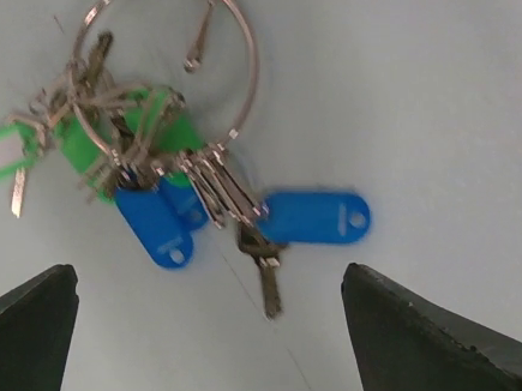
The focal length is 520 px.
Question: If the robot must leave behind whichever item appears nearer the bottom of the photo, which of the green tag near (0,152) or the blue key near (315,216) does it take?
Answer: The green tag

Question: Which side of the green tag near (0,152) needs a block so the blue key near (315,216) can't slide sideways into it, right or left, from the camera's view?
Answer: Right

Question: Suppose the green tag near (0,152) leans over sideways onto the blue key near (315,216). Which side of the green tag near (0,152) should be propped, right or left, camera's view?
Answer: Right

